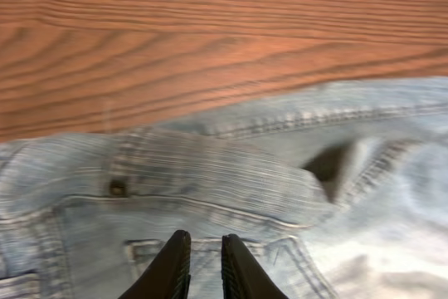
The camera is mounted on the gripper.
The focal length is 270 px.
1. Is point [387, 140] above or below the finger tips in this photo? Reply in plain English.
In the photo, point [387, 140] is above the finger tips.
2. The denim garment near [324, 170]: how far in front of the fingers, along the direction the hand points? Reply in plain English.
Measured along the approach axis, the fingertips are short of the denim garment near [324, 170] by 4.1 inches.
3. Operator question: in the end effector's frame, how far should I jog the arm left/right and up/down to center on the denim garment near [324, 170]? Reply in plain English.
Aligning the claw with the denim garment near [324, 170] in the end effector's frame takes 3.4 inches right and 1.2 inches down.
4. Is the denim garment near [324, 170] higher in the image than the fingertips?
Yes.
